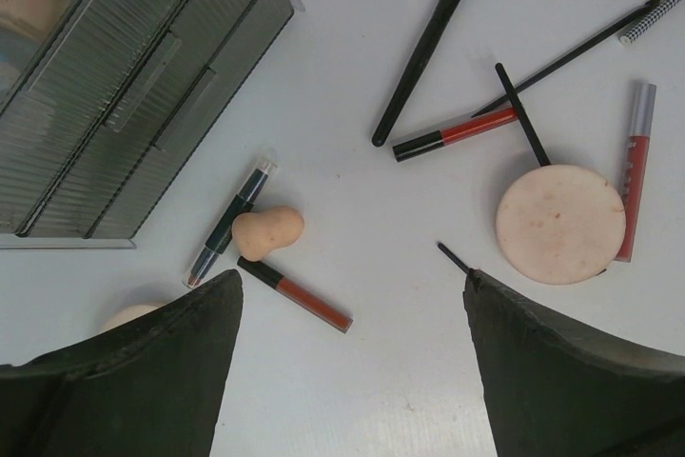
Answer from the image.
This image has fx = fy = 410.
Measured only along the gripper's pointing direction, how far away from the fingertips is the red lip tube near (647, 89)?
189 mm

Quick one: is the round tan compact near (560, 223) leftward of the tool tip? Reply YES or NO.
NO

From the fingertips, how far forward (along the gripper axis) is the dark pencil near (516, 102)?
185 mm

